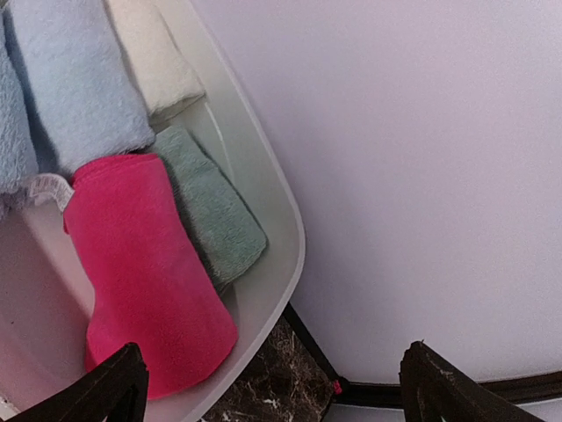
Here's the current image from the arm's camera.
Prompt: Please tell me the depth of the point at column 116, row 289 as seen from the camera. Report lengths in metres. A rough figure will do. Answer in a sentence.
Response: The distance from the camera to the point at column 116, row 289 is 0.16 m.

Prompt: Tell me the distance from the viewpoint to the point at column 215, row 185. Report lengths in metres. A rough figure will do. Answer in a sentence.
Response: In this image, the depth of the point at column 215, row 185 is roughly 0.24 m.

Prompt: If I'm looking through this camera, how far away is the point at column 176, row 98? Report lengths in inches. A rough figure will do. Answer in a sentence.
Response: The camera sees the point at column 176, row 98 at a depth of 9 in.

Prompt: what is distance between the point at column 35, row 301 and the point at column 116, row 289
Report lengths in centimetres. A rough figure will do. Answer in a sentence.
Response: The vector from the point at column 35, row 301 to the point at column 116, row 289 has a length of 7 cm.

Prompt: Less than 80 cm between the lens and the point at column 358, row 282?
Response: yes

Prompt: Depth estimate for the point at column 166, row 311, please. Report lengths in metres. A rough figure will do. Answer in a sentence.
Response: From the lens, the point at column 166, row 311 is about 0.17 m away.

